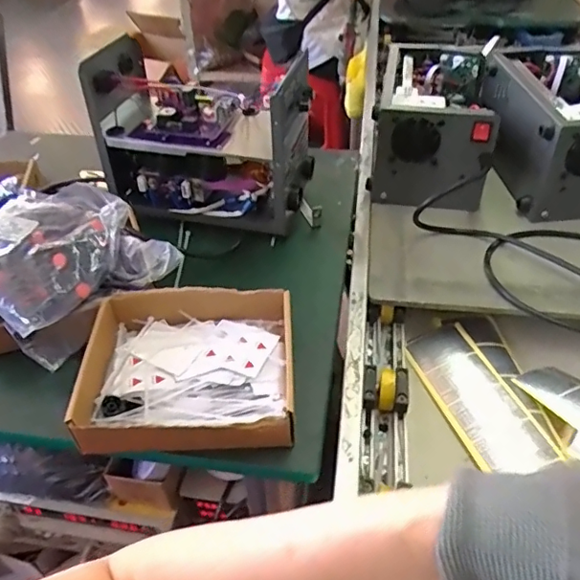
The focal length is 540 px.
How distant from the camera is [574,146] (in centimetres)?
75.1

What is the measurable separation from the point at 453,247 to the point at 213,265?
0.345 meters

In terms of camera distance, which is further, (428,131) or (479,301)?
(428,131)

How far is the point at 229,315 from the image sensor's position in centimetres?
64.4

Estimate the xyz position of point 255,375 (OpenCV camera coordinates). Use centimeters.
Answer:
(-3.8, 9.3, 58.7)

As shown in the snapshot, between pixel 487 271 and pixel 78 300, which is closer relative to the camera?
pixel 78 300

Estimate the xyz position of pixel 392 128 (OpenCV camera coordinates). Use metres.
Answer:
(0.152, -0.238, 0.796)

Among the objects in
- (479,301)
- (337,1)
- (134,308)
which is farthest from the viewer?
(337,1)

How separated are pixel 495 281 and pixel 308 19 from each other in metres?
1.495

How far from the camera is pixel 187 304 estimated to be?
639 mm

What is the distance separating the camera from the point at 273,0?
2.043 m

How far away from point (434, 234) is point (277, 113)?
306 mm

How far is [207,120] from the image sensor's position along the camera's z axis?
752 millimetres

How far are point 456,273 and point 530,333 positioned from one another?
12.4 centimetres

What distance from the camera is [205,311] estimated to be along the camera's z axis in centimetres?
64.3

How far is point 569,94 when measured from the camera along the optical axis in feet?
3.096

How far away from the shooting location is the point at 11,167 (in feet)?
2.828

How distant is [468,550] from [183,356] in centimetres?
44.3

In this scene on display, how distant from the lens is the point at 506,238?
0.811m

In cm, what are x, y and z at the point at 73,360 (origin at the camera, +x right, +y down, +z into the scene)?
(-25.2, 8.2, 62.7)

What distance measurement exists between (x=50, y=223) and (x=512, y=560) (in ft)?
1.985

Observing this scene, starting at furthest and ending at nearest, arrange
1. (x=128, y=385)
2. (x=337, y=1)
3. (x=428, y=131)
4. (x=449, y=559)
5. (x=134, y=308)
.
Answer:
(x=337, y=1) → (x=428, y=131) → (x=134, y=308) → (x=128, y=385) → (x=449, y=559)
